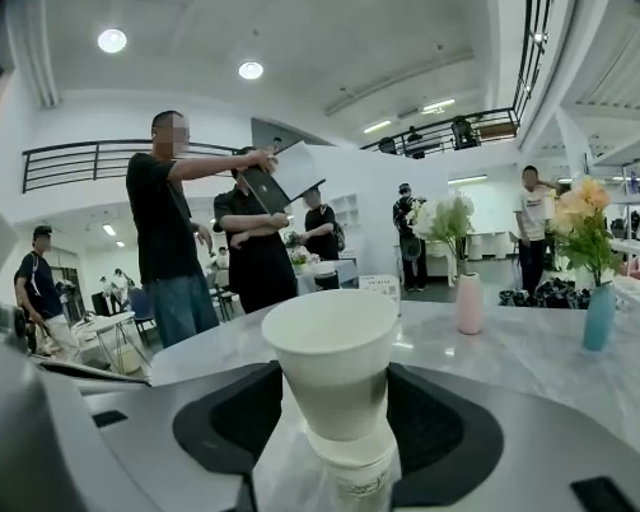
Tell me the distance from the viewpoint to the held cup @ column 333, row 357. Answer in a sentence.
The camera is separated from the held cup @ column 333, row 357 by 0.06 metres.

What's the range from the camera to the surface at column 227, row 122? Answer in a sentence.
The surface at column 227, row 122 sits 4.20 metres from the camera.

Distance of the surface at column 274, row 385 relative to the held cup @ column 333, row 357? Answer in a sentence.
From the held cup @ column 333, row 357 to the surface at column 274, row 385 it is 0.04 metres.

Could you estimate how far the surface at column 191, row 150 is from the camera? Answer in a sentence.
The depth of the surface at column 191, row 150 is 3.62 metres.

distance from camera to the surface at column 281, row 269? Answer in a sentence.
The z-distance from the camera to the surface at column 281, row 269 is 1.16 metres.

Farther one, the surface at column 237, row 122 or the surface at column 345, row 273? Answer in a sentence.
Of the surface at column 237, row 122 and the surface at column 345, row 273, the one with the larger depth is the surface at column 237, row 122.

